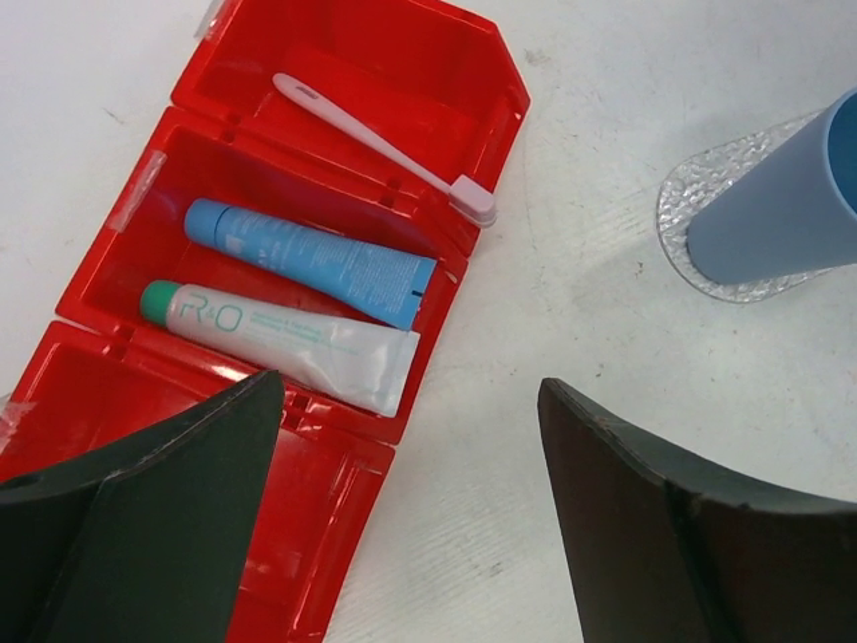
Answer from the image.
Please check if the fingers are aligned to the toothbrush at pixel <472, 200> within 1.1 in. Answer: Nope
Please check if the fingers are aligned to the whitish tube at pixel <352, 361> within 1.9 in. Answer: Nope
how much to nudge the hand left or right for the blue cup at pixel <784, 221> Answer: Right by 19.7 cm
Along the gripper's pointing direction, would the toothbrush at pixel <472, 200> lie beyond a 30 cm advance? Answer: Nope
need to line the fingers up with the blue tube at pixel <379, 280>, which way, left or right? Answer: Left
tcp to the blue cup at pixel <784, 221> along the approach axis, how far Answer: About 14.4 cm
